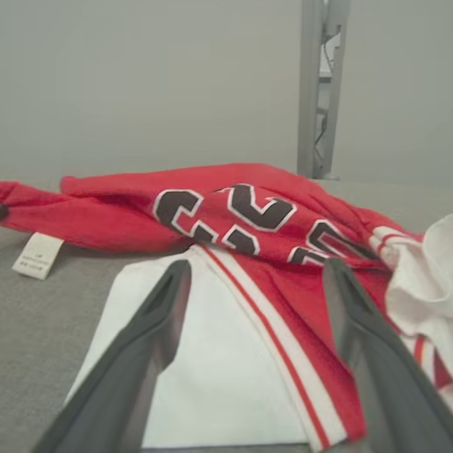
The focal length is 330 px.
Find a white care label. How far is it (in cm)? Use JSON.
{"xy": [32, 265], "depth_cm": 23.7}
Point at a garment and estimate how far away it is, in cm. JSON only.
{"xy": [284, 234], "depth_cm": 22.3}
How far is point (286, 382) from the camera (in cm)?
15.8
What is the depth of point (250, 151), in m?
0.640
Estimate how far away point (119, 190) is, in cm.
24.0
